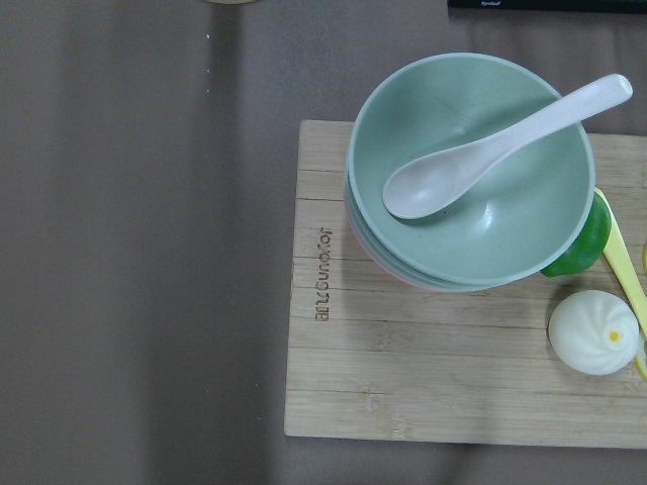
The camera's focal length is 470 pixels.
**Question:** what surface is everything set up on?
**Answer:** A light wooden board lying on a dark grey-brown surface.

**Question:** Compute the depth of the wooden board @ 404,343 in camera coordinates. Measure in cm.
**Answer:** I'd say 35.1 cm.

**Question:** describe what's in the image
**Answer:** A stack of bowls with a white spoon in the pale green top one sits on a wooden board, next to a round white item and some green and yellow items.

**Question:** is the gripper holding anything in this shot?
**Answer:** Nothing that can be seen

